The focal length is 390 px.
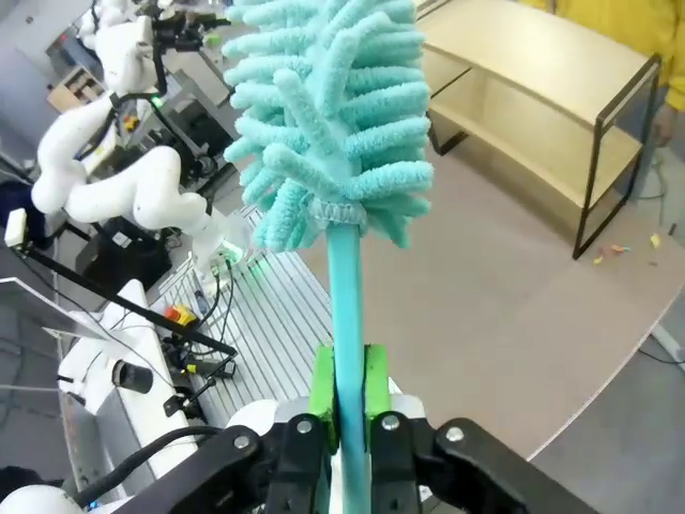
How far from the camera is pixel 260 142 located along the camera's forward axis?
11.7 cm

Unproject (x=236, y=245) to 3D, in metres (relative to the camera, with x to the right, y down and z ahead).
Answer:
(-0.326, -0.059, 1.160)

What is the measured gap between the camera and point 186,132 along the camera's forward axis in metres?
2.594

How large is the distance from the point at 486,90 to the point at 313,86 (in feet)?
2.360

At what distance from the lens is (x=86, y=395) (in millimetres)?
1086

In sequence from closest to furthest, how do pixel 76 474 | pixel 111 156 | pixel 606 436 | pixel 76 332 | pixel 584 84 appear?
pixel 584 84 < pixel 76 474 < pixel 76 332 < pixel 606 436 < pixel 111 156

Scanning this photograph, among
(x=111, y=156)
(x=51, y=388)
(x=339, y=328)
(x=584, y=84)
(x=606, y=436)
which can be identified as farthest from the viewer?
(x=51, y=388)

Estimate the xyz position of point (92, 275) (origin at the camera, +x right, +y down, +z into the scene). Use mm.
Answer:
(-1601, 69, 2134)

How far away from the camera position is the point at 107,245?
214.7 centimetres

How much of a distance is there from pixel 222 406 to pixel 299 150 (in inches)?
40.04

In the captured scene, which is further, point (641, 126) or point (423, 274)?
point (423, 274)

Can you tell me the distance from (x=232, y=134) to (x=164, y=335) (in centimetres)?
176.9

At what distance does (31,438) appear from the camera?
2.065 m

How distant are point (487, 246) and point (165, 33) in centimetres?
85.5

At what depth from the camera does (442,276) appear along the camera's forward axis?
2.430 feet

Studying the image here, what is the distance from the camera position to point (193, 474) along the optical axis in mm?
81

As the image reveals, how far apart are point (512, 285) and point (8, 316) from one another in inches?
169.99

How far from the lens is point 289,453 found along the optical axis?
87mm

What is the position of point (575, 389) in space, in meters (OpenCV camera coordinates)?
(0.390, 0.208, 0.547)

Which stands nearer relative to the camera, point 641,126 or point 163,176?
point 641,126

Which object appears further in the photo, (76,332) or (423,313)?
(76,332)

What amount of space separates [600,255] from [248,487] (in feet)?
2.413

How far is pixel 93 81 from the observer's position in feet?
7.983
